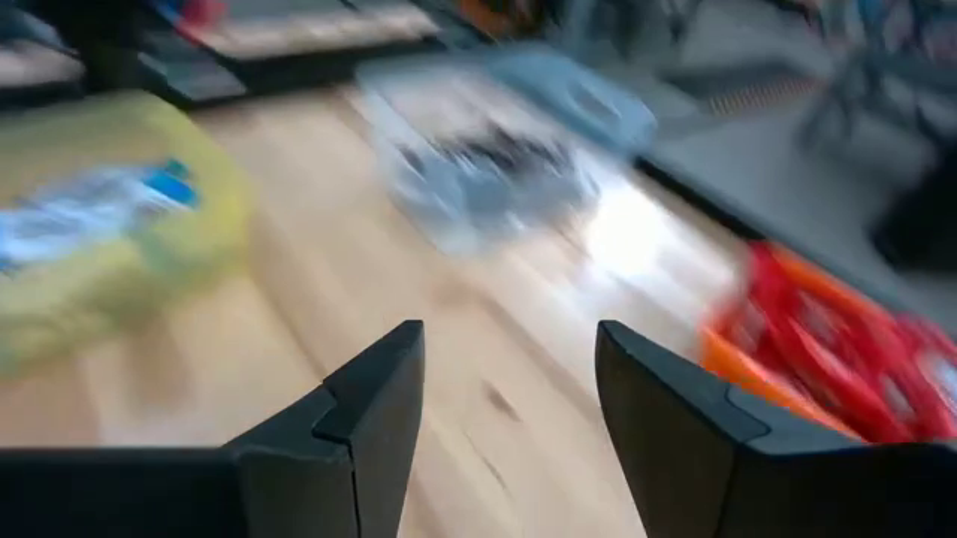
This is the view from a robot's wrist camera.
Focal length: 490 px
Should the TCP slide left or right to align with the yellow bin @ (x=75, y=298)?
left
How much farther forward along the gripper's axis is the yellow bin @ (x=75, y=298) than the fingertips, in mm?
127
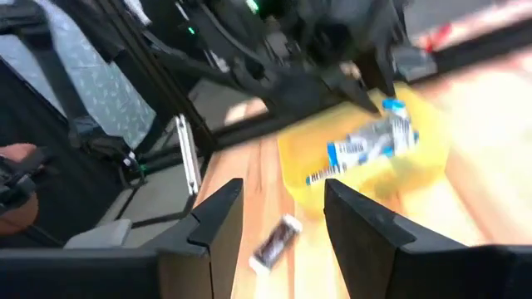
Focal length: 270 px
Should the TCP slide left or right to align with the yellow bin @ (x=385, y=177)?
right
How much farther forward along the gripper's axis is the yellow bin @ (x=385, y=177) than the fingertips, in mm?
180
